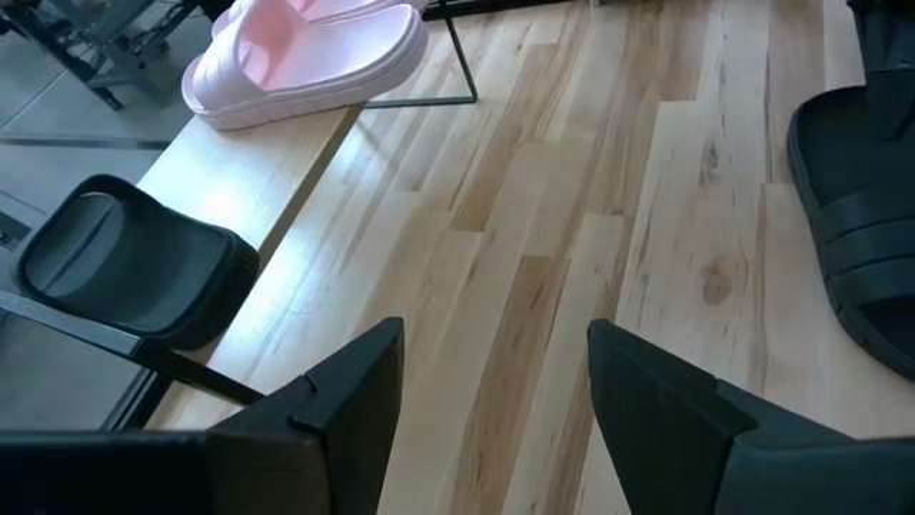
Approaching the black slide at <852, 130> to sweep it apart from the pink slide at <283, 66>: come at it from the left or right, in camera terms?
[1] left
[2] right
1

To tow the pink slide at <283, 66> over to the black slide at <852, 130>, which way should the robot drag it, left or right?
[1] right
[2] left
1

